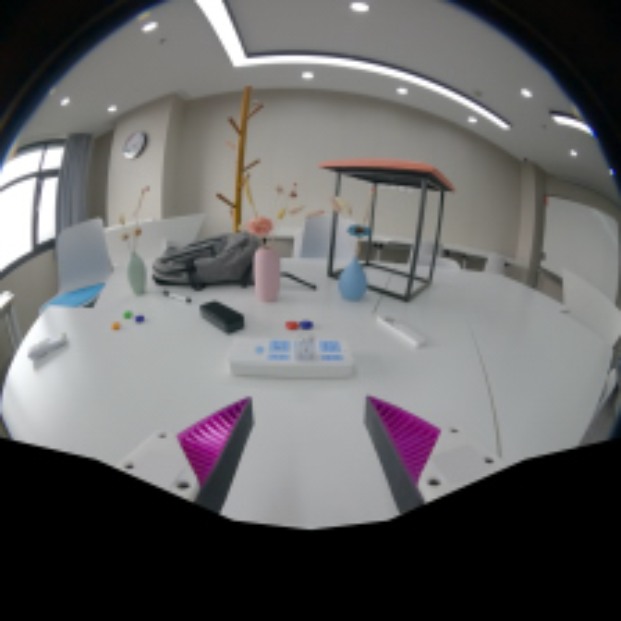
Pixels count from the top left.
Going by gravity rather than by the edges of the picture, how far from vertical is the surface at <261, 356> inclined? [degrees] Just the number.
87
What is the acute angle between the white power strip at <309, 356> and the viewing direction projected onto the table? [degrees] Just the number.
85
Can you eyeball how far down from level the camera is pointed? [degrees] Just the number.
24
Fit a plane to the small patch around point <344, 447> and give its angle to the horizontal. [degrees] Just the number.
0
